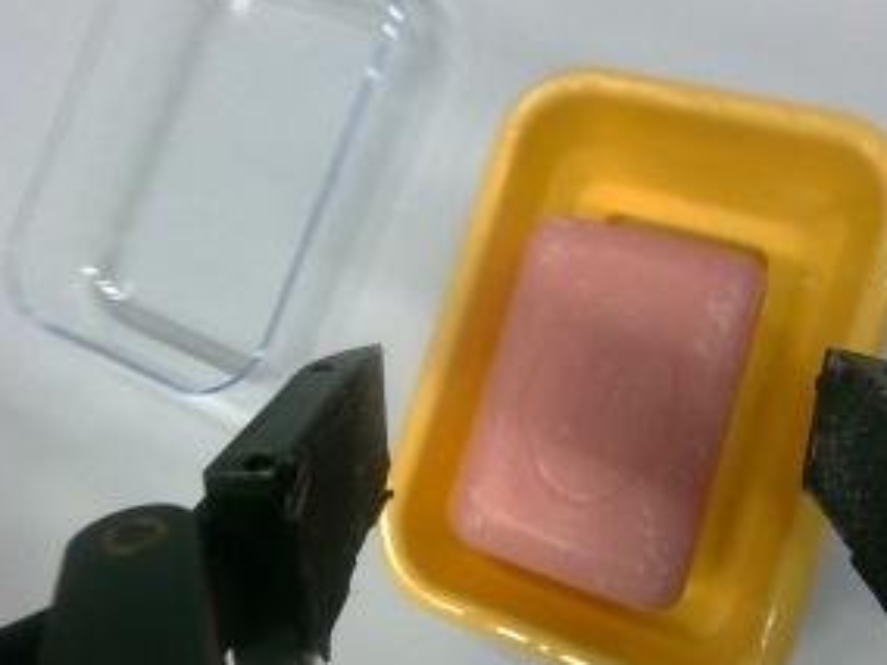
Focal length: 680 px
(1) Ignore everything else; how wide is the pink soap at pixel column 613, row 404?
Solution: 5.1 centimeters wide.
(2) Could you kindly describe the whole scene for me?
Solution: A yellow rectangular dish holding a pink bar of soap sits on a pale, plain surface. A clear plastic container with rounded corners is at the upper left. Two black gripper jaws reach in from the lower left and the right edge, on either side of the dish.
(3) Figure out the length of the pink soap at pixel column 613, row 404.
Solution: It measures roughly 7.8 centimeters.
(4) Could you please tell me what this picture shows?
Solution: It shows a pink bar of soap in a yellow dish, with a clear plastic container nearby and dark gripper jaws in the foreground.
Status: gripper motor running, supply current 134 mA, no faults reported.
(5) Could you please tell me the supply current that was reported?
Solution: It is 134 mA.
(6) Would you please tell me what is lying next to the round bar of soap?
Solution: The bar of soap is actually rectangular with rounded corners, and a clear plastic container lies near it.
